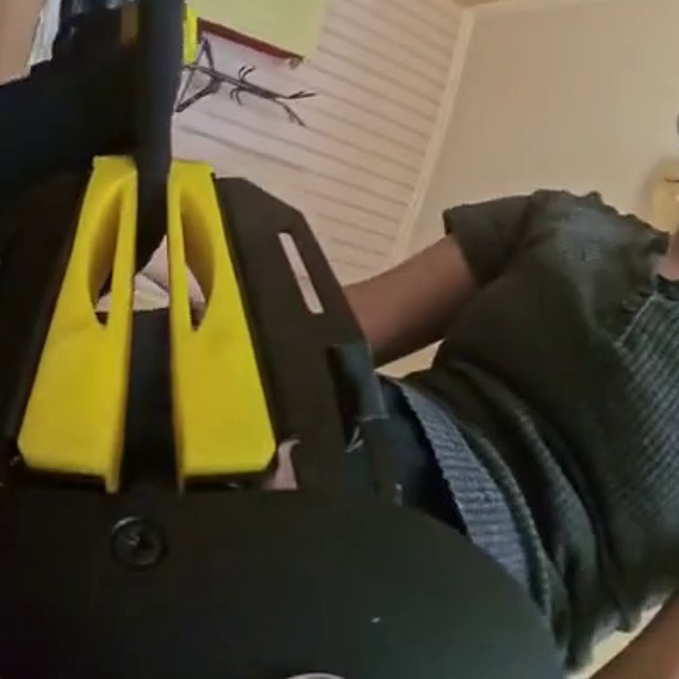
what's the real distance the surface at <330, 48> to the surface at <210, 12> -> 0.82 m.
what's the real distance the surface at <451, 99> to the surface at <259, 22> -> 1.50 m.
what's the real distance the surface at <213, 138> to the surface at <373, 12> -> 1.21 m.
Which is the far one, the surface at <451, 99> or the surface at <330, 48>? -> The surface at <451, 99>.
Estimate how far from the lens the surface at <373, 12> is. -> 2.36 m.
The surface at <399, 159> or the surface at <259, 22>, which one's closer? -> The surface at <259, 22>.
Looking at this photo, is the surface at <210, 12> or the surface at <213, 138> farther from where the picture was taken? -> The surface at <213, 138>.
